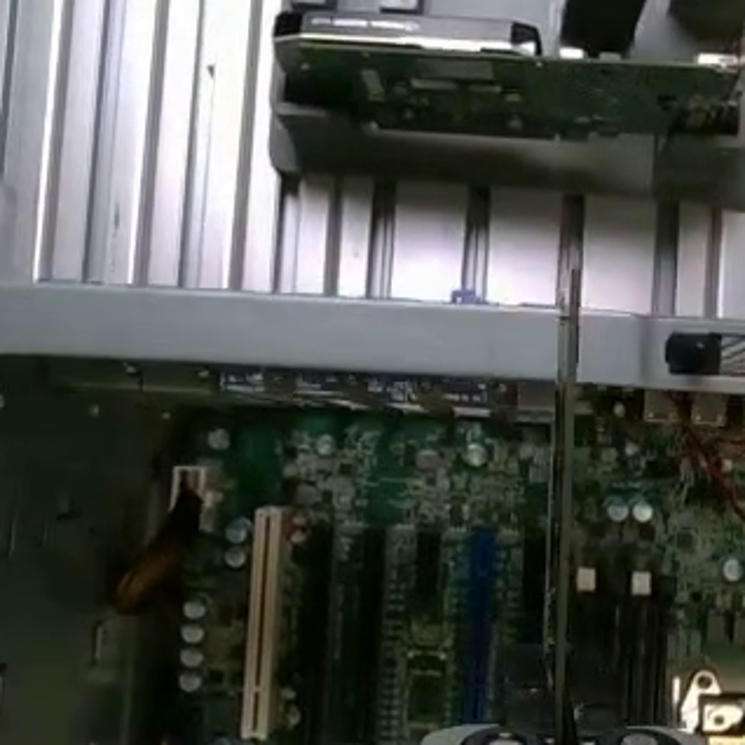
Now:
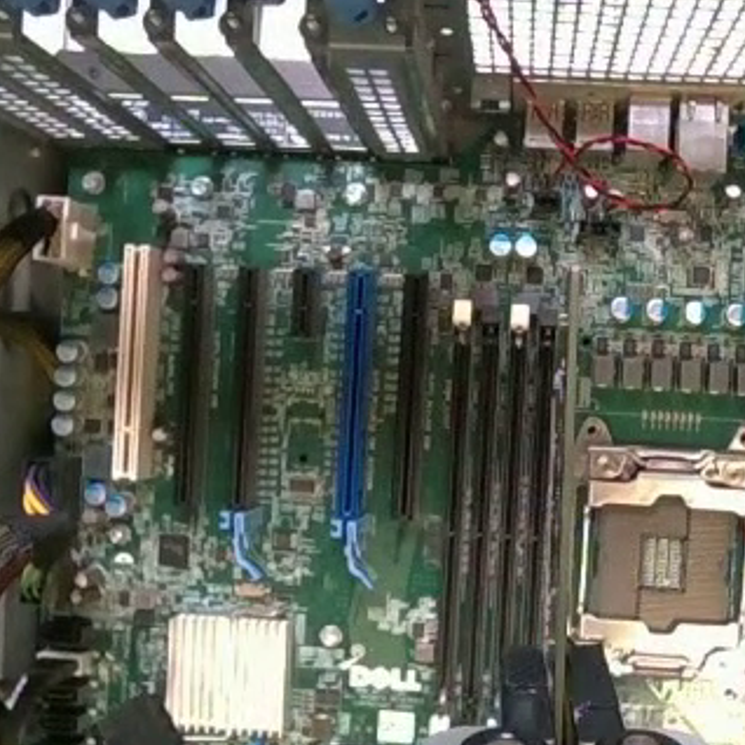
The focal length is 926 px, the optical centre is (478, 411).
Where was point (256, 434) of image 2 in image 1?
[378, 686]
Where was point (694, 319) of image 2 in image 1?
out of view
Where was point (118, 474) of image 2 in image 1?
[247, 733]
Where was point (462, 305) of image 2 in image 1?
[586, 573]
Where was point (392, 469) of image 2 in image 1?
hidden
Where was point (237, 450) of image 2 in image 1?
[363, 707]
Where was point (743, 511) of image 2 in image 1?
out of view
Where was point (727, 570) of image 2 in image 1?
out of view
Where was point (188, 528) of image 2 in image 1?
out of view
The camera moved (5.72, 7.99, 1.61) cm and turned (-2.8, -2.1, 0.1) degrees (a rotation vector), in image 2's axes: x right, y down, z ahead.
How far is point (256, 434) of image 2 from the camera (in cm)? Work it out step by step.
In image 1: (378, 686)
Lens distortion: small
With the camera's turn undone = (378, 686) rotated by (2.8, 2.1, -0.1) degrees = (414, 637)
Parallax in y = 637 - 434 = 203 px
Pixels from centre = 637 - 411 = 226 px
Depth = (focal length * move down - pixels from centre * move ahead) / parallax = (926 * 7.99 - 226 * 1.61) / 203 = (7398.74 - 363.86) / 203 = 7034.88 / 203 = 34.7 cm
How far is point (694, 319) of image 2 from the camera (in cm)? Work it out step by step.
In image 1: out of view, so can't triangulate
Depth ~ 33.1 cm
